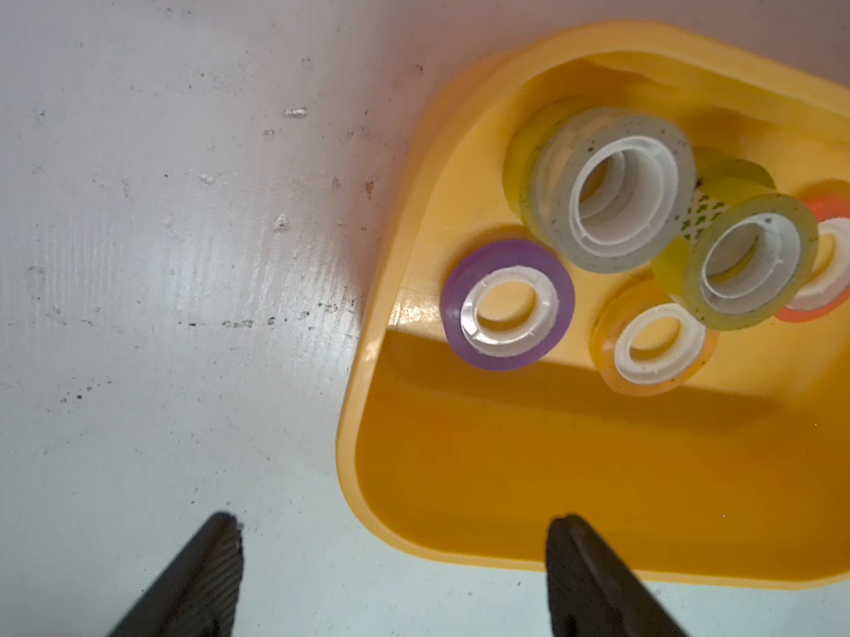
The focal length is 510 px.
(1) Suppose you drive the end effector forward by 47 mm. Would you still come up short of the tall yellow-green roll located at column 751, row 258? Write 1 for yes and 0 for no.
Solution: 1
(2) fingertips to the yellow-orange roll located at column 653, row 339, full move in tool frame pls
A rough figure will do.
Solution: right by 117 mm, down by 42 mm and forward by 123 mm
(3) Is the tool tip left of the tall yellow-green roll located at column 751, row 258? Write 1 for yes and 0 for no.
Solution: 1
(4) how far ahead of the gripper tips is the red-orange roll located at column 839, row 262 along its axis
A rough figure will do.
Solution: about 128 mm
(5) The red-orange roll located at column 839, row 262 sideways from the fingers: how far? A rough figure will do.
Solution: right by 190 mm
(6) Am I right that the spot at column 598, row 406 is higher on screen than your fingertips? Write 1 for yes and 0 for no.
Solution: 1
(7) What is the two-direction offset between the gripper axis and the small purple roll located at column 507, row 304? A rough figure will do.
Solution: right by 49 mm and down by 21 mm
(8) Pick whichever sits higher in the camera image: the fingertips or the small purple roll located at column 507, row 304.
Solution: the small purple roll located at column 507, row 304
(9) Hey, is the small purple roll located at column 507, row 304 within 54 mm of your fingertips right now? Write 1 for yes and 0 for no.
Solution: 0
